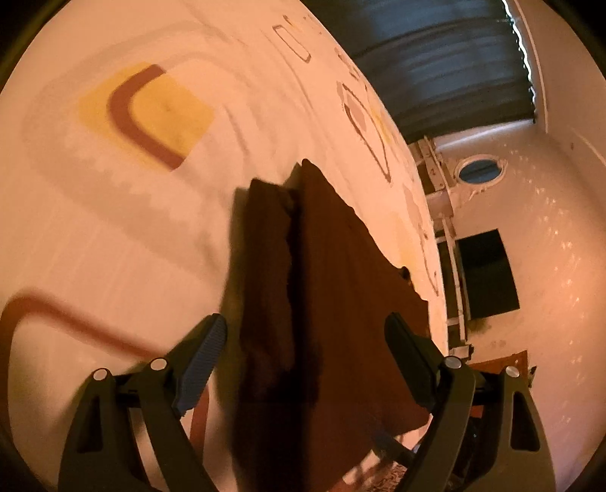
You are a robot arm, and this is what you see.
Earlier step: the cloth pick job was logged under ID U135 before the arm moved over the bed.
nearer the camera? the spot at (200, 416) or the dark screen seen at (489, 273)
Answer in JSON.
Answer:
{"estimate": "spot at (200, 416)"}
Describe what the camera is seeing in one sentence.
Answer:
A wide-angle wrist view of a dark brown cloth lying on a cream patterned sheet between two black gripper fingers, with a dark curtain, a black screen and a small round mirror-like object in the background.
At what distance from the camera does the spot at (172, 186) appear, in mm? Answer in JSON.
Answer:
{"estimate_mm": 102}
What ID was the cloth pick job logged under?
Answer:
The cloth pick job was logged under ID U135.
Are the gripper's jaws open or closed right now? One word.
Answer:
Open
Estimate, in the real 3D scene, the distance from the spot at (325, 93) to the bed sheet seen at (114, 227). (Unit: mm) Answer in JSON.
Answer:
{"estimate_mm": 396}
